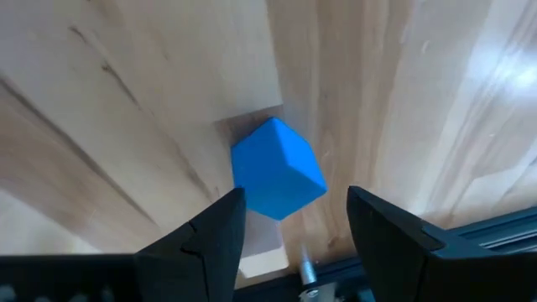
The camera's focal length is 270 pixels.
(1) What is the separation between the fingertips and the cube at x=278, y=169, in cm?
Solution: 1.5cm
